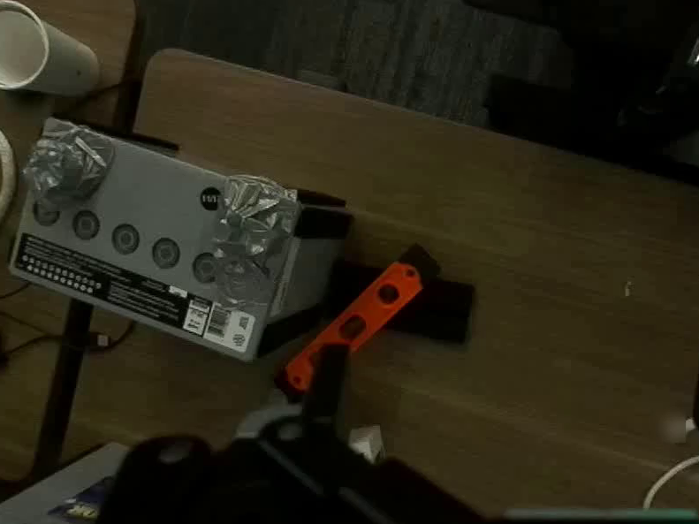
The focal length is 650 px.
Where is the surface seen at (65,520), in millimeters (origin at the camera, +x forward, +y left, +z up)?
(635, 268, -246)

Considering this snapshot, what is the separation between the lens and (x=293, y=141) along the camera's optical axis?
74.0cm

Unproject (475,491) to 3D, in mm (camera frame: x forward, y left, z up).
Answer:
(711, -142, -258)

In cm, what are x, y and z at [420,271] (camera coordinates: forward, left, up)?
(67.4, -7.4, -1.0)

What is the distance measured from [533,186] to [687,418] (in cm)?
29.4

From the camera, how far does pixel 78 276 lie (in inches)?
22.25

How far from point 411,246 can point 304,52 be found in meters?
0.908

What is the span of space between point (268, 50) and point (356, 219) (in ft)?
2.899

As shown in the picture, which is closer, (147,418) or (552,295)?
(552,295)

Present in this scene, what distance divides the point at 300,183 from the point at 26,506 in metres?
0.422

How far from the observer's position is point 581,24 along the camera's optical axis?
0.472 m

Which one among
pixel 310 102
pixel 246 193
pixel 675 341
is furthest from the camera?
pixel 310 102

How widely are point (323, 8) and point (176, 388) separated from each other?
0.975m

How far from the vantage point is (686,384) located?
649 mm

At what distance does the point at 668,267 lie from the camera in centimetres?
64.9

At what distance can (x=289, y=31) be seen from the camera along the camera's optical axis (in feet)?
4.814

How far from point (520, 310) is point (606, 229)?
125 mm

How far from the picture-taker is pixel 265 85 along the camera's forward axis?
74.4 cm

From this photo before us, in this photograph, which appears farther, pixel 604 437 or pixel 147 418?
pixel 147 418

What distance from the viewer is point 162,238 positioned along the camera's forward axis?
0.545 metres

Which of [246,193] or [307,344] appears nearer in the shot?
[246,193]

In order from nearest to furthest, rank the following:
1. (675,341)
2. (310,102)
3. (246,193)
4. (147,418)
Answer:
(246,193)
(675,341)
(310,102)
(147,418)

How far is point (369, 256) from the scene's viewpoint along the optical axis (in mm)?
726
